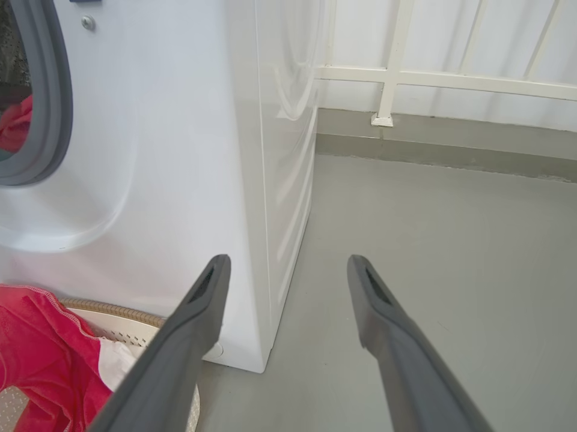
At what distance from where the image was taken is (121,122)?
0.744 feet

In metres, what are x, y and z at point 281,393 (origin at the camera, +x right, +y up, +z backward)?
(-0.011, -0.268, -0.421)

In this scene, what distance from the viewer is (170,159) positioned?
0.217 meters

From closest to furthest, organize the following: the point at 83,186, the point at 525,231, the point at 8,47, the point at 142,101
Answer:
the point at 142,101, the point at 83,186, the point at 8,47, the point at 525,231

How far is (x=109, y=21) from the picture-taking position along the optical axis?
185 millimetres

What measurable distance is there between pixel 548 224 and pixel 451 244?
0.302 m

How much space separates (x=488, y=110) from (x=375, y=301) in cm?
131.2

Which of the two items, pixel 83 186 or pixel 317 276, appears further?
pixel 317 276

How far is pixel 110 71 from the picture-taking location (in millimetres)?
206

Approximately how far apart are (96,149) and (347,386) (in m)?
0.446

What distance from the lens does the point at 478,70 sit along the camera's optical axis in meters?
1.021

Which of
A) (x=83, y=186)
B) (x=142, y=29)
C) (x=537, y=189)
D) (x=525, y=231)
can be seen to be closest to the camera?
(x=142, y=29)

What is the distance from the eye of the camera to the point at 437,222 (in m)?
0.763

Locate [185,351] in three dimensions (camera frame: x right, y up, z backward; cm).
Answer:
(-2.4, -3.2, -6.6)

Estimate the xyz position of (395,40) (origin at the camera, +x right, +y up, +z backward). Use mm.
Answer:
(321, 529, -929)

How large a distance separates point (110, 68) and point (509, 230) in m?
0.871

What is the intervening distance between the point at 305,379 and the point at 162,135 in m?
0.405

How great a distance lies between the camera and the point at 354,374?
44.8 centimetres

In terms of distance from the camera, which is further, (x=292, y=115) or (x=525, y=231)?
(x=525, y=231)

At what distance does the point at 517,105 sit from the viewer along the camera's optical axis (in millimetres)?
1085

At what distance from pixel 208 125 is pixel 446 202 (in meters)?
0.806

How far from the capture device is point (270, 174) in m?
0.287

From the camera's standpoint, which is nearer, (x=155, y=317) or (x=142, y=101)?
(x=142, y=101)
